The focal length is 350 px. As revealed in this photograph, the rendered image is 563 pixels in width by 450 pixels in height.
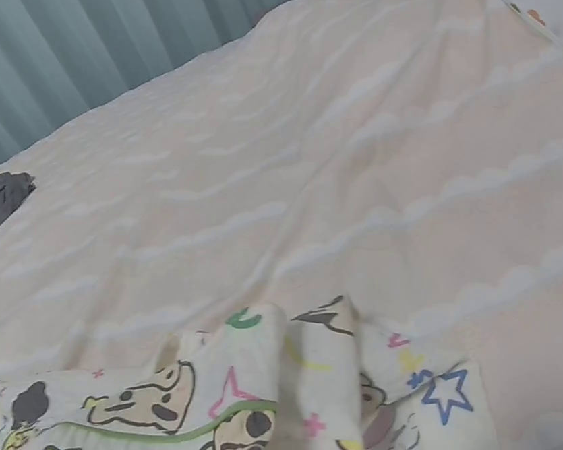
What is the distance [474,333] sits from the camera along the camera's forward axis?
0.162 metres

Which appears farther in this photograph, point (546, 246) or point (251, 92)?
point (251, 92)

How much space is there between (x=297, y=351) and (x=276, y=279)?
0.339 ft

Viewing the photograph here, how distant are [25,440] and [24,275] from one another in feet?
0.925

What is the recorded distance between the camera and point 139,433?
0.353 feet

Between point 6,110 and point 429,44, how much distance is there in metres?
1.655

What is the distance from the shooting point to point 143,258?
0.952 feet

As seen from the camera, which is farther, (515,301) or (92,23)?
(92,23)

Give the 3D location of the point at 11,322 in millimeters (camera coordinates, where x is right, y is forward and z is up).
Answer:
(-277, 282, -90)

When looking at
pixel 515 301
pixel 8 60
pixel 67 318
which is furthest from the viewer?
pixel 8 60

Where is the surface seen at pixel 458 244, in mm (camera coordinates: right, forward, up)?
(107, 204, -9)

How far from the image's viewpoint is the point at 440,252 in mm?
203

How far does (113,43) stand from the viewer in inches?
49.92

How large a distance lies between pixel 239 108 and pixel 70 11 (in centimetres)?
121.4

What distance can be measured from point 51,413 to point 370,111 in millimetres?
322

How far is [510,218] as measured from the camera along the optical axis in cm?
20.4

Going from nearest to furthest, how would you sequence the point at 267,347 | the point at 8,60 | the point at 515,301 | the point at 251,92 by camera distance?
1. the point at 267,347
2. the point at 515,301
3. the point at 251,92
4. the point at 8,60

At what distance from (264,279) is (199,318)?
0.050 m

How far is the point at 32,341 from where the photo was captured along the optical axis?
25.3 centimetres

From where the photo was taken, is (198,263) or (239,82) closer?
(198,263)

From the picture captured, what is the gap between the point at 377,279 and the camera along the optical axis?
20.2cm

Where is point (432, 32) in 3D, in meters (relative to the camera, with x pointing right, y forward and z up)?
(0.139, 0.300, 0.177)

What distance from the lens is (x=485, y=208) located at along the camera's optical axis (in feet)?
0.706
